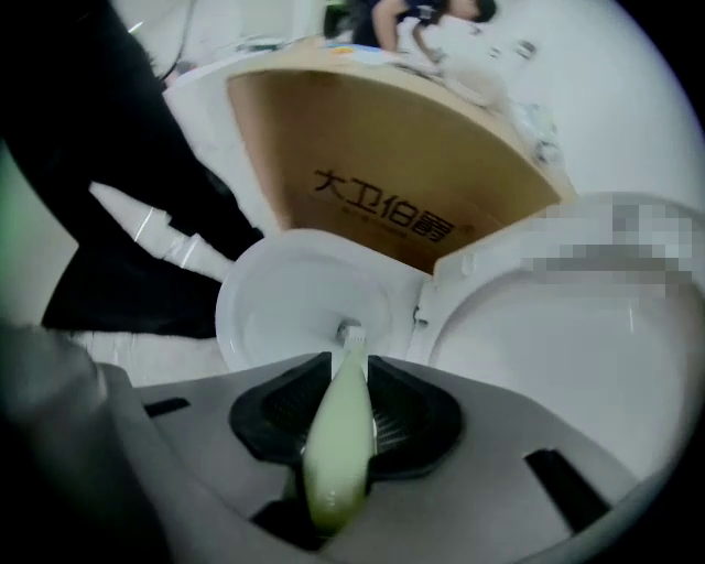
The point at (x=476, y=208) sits 25.6 centimetres from the camera.
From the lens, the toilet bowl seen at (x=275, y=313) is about 37.5 centimetres away.
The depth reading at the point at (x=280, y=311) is 38.4 centimetres.
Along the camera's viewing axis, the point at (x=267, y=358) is 31.4 centimetres out.
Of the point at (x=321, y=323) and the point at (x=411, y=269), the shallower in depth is the point at (x=411, y=269).
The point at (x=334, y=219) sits 47.4 centimetres from the camera.
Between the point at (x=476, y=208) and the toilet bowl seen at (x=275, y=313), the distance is 48.3 centimetres.
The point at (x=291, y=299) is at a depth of 40.2 centimetres.
